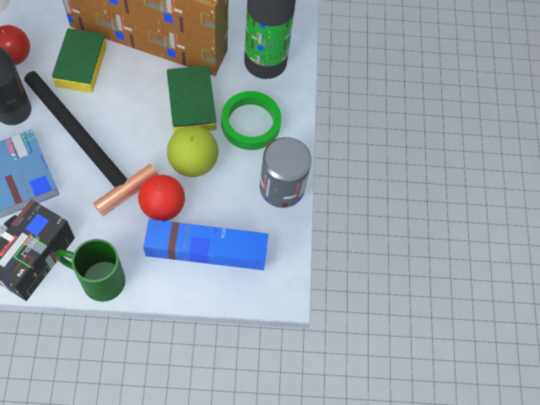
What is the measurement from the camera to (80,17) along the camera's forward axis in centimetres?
135.3

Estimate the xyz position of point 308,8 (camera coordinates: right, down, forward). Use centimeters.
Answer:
(7.0, -35.3, 144.1)

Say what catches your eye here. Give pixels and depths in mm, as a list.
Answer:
- box [31, 248]: 1147 mm
- mug [95, 267]: 1212 mm

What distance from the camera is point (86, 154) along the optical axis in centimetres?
129.4

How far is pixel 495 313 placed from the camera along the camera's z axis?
6.907 feet

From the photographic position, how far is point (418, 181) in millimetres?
2252

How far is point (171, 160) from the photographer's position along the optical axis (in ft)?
4.082

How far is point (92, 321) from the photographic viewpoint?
203.1cm

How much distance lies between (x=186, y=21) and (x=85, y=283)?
1.454ft

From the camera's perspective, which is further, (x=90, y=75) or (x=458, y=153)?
(x=458, y=153)

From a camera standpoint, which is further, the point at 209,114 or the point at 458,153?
the point at 458,153

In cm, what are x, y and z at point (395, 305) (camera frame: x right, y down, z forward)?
(33.3, 27.4, 209.7)

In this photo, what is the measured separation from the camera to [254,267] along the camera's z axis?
122.0 cm

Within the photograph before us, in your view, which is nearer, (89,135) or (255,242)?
(255,242)

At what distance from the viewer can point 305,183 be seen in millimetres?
1227

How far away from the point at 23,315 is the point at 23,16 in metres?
0.904

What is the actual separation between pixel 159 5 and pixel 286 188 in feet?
1.156

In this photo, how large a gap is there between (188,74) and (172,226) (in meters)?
0.282
